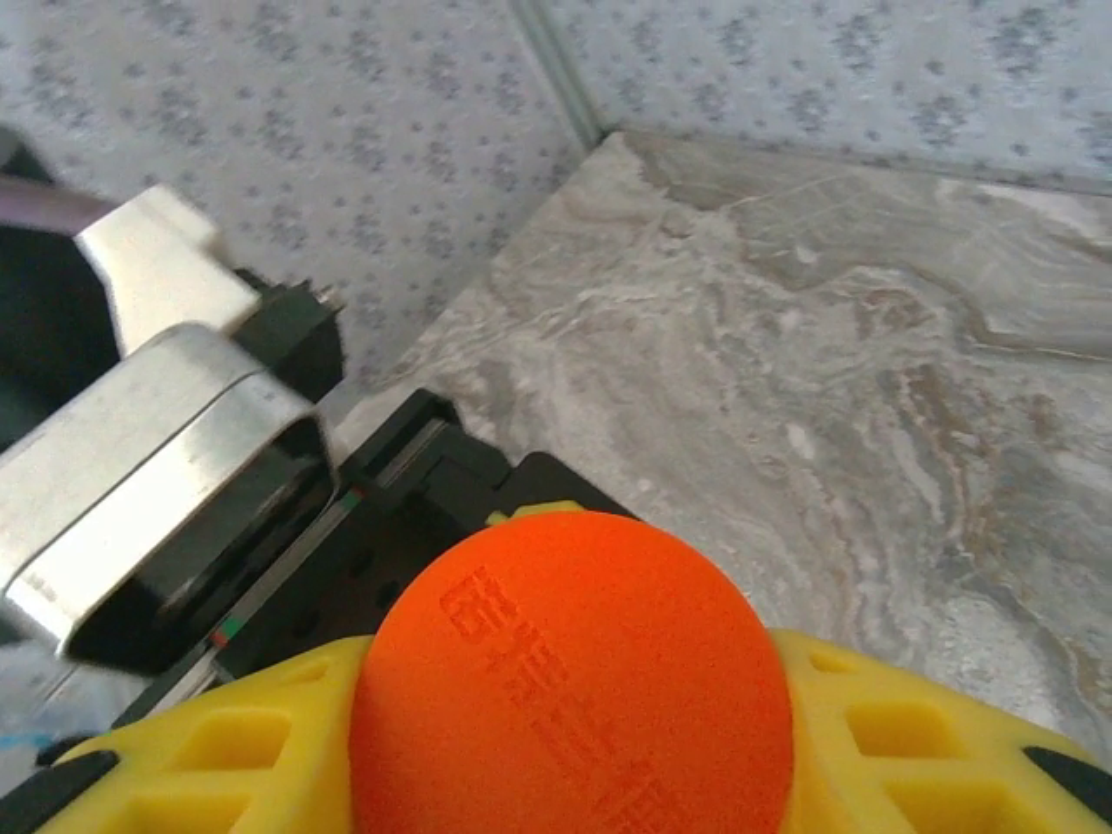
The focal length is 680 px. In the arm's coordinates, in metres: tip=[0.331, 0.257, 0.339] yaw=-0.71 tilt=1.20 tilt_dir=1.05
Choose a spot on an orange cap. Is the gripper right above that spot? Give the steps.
Orange cap: pixel (574, 676)
Spot straight below the gripper: (566, 674)
Offset right in the picture: about 0.009 m
Offset up in the picture: about -0.007 m
Picture right, in the arm's axes = (cos(yaw), sin(yaw)) = (cos(-0.71), sin(-0.71)) = (0.758, -0.652)
Picture up, in the arm's axes = (-sin(yaw), cos(yaw)) = (0.652, 0.758)
Move = offset right * picture right + offset up * picture up = 0.009 * (0.758, -0.652) + (-0.007) * (0.652, 0.758) = (0.002, -0.011) m
Target = tip + move = (0.331, 0.257) + (0.002, -0.011) = (0.333, 0.246) m
Length of the move = sqrt(0.002^2 + (-0.011)^2) = 0.011 m
Lined up (within 0.02 m)? 0.011 < 0.02, so yes
